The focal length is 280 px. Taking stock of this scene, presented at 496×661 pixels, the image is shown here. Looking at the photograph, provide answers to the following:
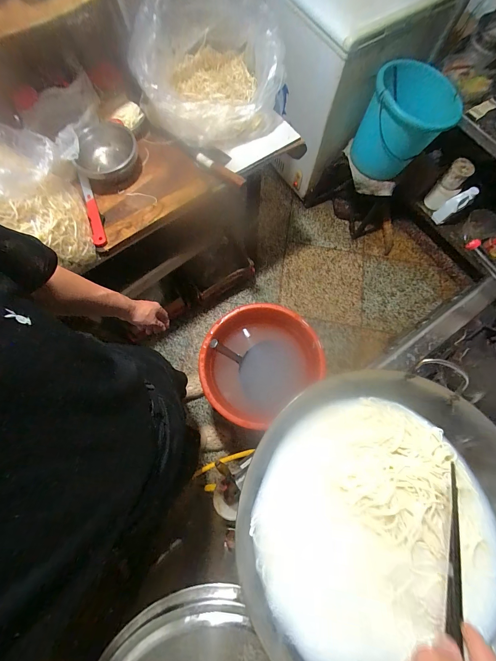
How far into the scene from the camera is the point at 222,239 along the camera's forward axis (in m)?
1.061

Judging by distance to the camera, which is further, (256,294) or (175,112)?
(256,294)

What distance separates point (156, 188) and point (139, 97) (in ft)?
1.026

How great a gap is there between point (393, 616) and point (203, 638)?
354mm

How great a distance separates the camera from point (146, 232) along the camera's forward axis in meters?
0.839

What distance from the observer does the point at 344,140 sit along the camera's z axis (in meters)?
1.279

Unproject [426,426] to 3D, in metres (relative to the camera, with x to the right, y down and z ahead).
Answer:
(0.366, 0.195, 0.581)

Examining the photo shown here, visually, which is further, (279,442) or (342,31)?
(342,31)

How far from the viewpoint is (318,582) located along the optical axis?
49.8 cm

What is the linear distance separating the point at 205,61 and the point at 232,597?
1556mm

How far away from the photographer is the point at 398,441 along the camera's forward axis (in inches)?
22.23

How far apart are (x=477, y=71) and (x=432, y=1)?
335 millimetres

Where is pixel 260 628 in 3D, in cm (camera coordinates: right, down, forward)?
(1.7, 42.7, 41.6)

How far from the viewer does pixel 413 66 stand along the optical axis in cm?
102.9

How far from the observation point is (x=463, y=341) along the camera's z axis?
0.718 m

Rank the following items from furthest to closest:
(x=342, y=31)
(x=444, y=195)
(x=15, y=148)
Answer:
(x=444, y=195)
(x=342, y=31)
(x=15, y=148)

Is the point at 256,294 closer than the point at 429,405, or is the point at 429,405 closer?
the point at 429,405

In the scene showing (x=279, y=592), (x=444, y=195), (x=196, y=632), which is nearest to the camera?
(x=279, y=592)

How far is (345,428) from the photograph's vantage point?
0.568 m

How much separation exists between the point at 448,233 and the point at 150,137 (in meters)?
1.508

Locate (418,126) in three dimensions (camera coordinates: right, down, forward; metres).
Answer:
(0.674, -0.811, 1.079)

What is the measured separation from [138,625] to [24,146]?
3.715 feet

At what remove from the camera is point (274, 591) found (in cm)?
48.7
